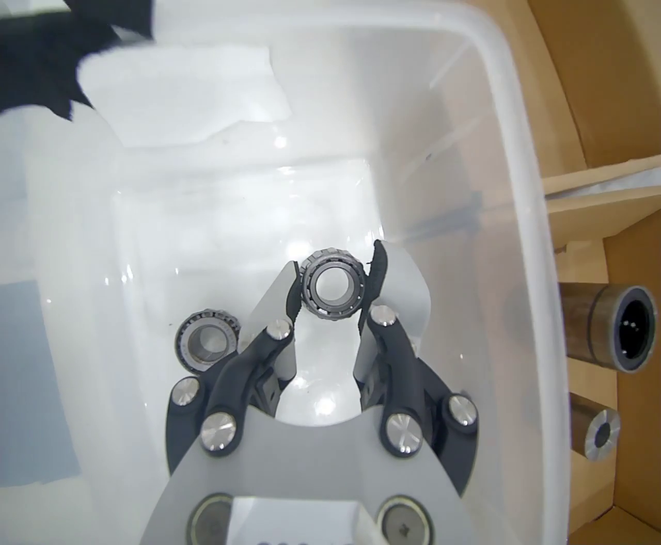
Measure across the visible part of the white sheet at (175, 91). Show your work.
True span ≈ 6.8 cm
Edges: (93, 106), (274, 75)
Apparent span = √((274 − 93)² + (106 − 75)²) = 184 px
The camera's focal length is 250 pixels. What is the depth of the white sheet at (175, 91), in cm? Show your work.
Distance from the camera = focal length × true span / apparent span = 250 × 6.8 / 184 = 9.2 cm
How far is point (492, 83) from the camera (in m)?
0.08
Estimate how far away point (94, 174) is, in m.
0.14
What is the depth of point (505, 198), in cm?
8.5
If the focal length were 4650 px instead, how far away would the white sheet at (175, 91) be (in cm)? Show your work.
Distance from the camera = focal length × true span / apparent span = 4650 × 6.8 / 184 = 171.8 cm
